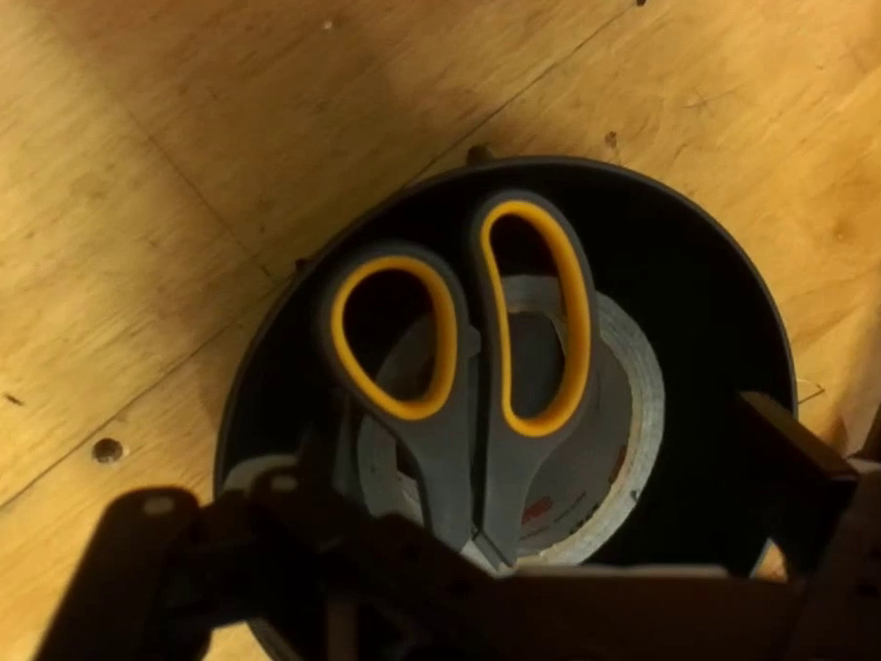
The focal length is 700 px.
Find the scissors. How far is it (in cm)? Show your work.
Location: (478, 447)
Edge pixels: (392, 434), (592, 310)
Size in the image = sqrt((592 - 392)^2 + (434 - 310)^2) = 235 px
True size: about 6.4 cm
Depth = focal length * true size / size in the image = 700 * 6.4 / 235 = 19.1 cm
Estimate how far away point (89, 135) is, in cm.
21.3
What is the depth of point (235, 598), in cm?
11.0
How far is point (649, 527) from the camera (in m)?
0.23
